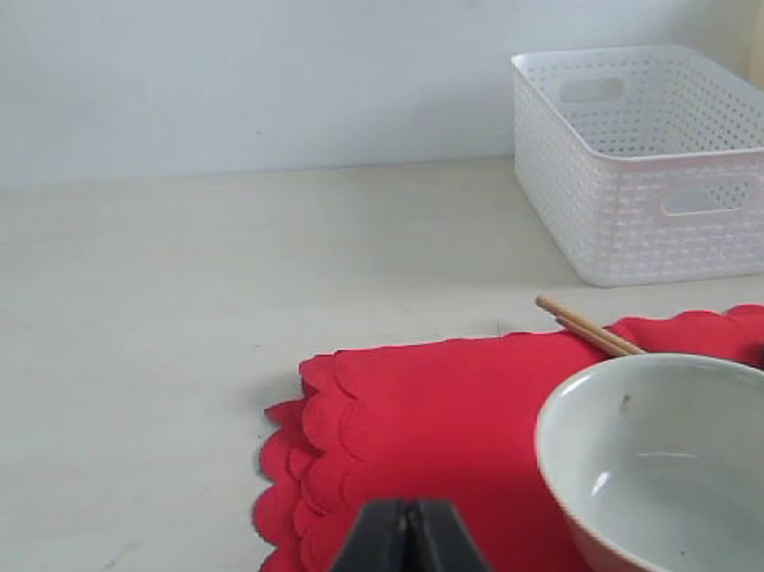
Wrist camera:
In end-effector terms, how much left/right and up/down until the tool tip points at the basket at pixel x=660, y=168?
right 14.4cm, up 1.0cm

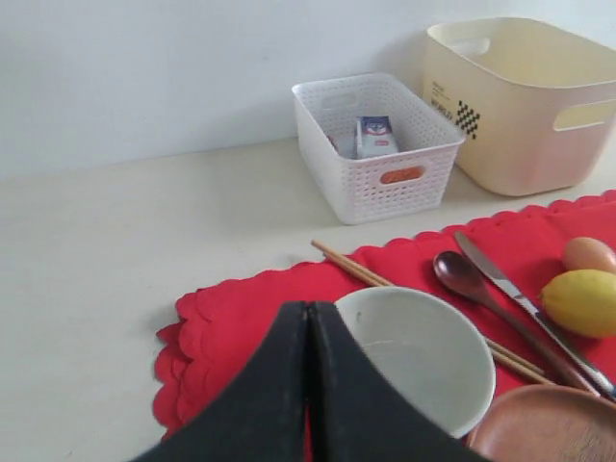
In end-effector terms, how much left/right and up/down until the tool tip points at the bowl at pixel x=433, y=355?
right 9.9cm, down 16.9cm

